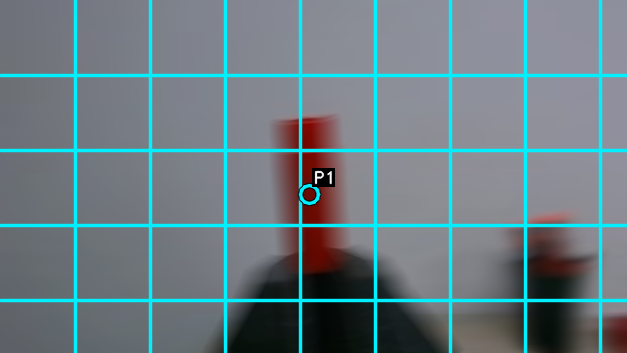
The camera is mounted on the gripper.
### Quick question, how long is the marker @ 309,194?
32 mm.

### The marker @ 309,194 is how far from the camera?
88 mm.

